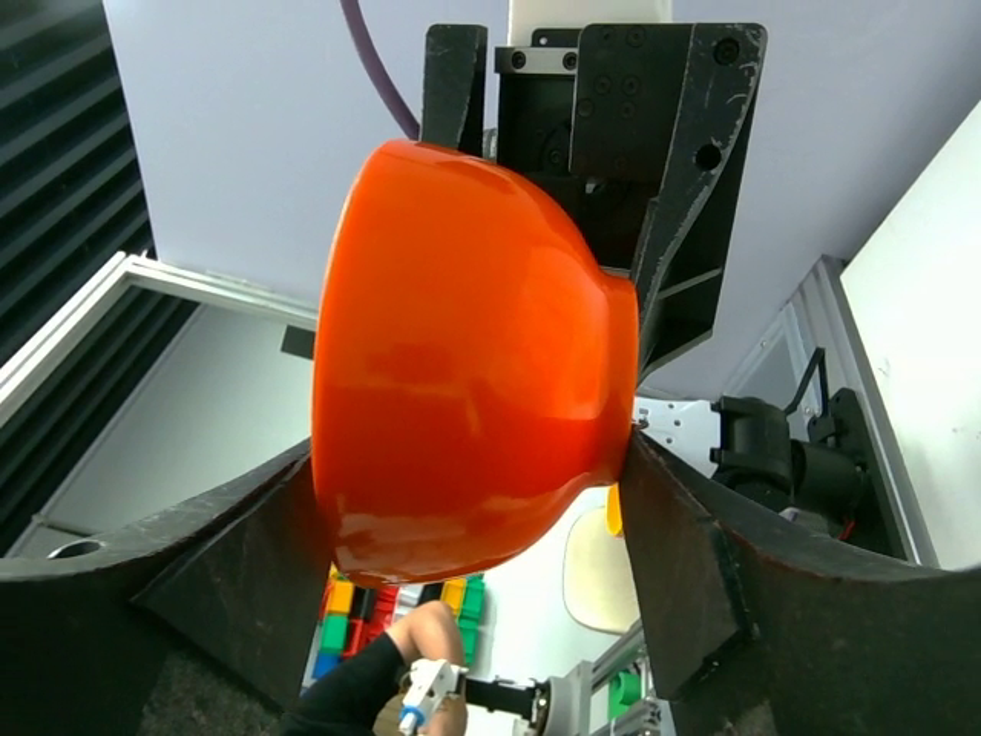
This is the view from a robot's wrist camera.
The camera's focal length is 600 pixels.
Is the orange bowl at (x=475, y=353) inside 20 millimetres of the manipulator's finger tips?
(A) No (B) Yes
(A) No
